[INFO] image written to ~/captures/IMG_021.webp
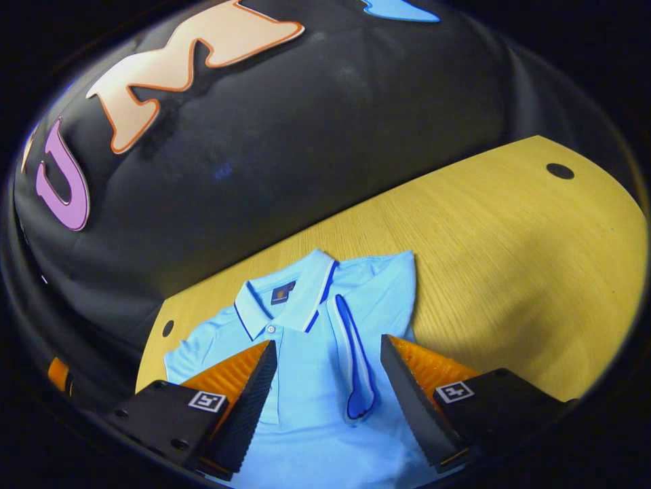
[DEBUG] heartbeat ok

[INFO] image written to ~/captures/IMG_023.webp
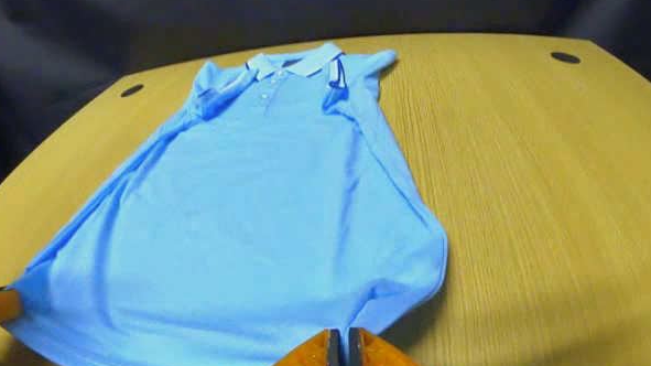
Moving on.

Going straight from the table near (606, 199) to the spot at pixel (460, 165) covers 5.7 inches.
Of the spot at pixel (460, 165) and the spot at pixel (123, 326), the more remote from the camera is the spot at pixel (460, 165).
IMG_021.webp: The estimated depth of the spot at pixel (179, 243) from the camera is 14.2 inches.
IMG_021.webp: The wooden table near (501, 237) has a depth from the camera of 7.2 inches.
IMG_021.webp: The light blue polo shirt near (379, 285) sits 8.3 inches from the camera.
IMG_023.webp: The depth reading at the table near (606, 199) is 9.3 inches.
